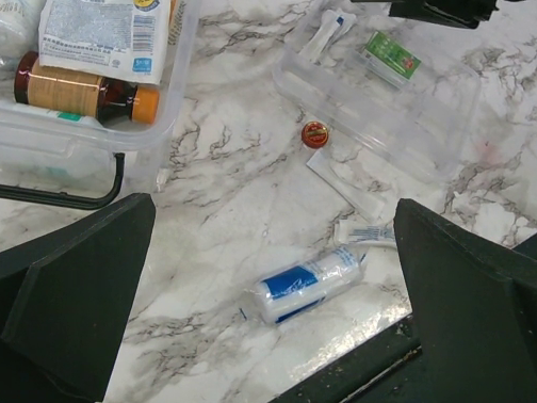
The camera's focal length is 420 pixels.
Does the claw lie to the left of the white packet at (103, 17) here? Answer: No
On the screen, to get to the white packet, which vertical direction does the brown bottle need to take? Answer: Up
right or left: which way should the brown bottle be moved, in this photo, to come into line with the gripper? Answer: Right
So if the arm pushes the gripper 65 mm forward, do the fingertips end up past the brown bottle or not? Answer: No
